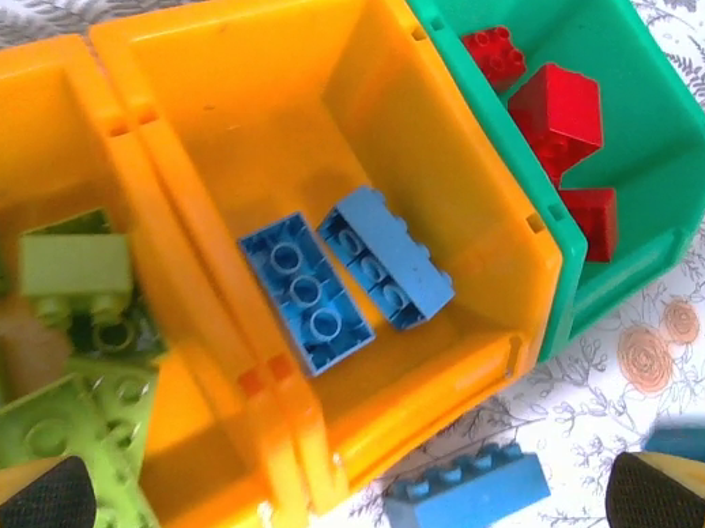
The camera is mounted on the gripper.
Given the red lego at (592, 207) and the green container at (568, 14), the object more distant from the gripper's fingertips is the green container.
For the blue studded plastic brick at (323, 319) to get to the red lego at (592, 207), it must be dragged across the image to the right.
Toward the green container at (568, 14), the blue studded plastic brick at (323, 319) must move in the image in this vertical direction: up.
